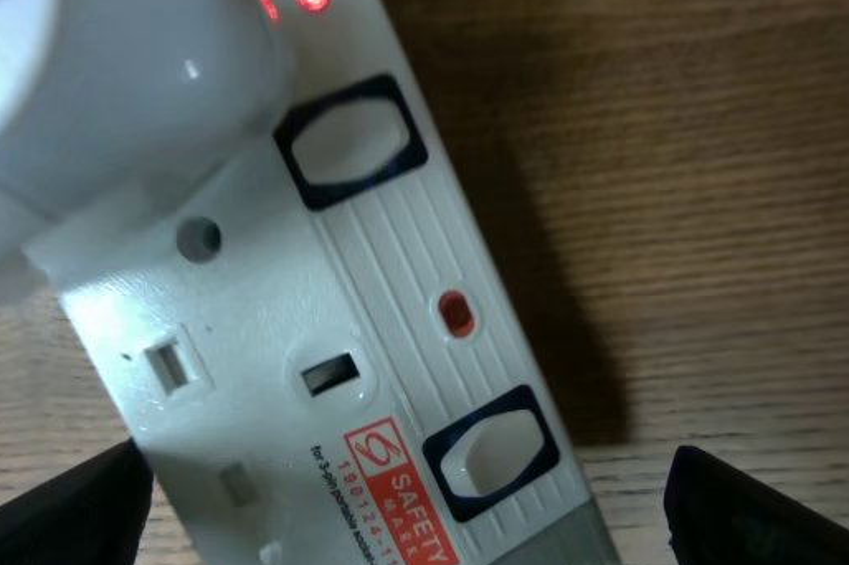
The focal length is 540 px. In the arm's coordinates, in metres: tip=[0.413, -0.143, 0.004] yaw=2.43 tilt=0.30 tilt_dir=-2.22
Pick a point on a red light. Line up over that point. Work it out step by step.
Red light: pixel (317, 4)
Going straight down, the gripper lands at: (408, 471)
Offset right in the picture ≈ -0.014 m
Offset up in the picture ≈ 0.075 m
Picture right, in the arm's axes = (cos(yaw), sin(yaw)) = (cos(2.43), sin(2.43)) = (-0.757, 0.653)
Picture up, in the arm's axes = (-sin(yaw), cos(yaw)) = (-0.653, -0.757)
Move = offset right × picture right + offset up × picture up = -0.014 × (-0.757, 0.653) + 0.075 × (-0.653, -0.757) = (-0.038, -0.066) m
Target = tip + move = (0.413, -0.143) + (-0.038, -0.066) = (0.375, -0.209) m
Distance to move = √((-0.038)² + (-0.066)²) = 0.076 m
Already lined up (within 0.02 m)? 0.076 ≥ 0.02, so no
